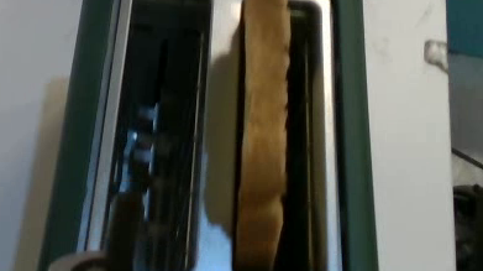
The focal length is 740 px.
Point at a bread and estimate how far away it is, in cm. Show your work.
Pixel: (266, 14)
Edges: (243, 131), (285, 132)
Size in the image = sqrt((285 - 243)^2 + (132 - 131)^2) = 42 px
True size ≈ 1.4 cm
Distance = focal length * true size / size in the image = 740 * 1.4 / 42 = 24.7 cm
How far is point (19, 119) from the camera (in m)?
0.466
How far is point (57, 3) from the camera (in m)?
0.514
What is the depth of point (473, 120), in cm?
117.1
